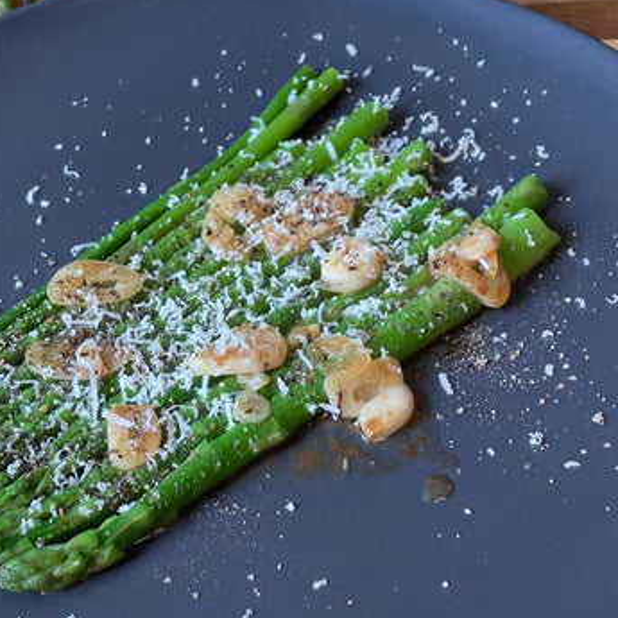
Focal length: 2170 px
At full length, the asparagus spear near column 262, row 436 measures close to 14.9 cm.
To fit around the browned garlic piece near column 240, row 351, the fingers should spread 1.2 cm.
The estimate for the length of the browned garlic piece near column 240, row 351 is 2.4 cm.
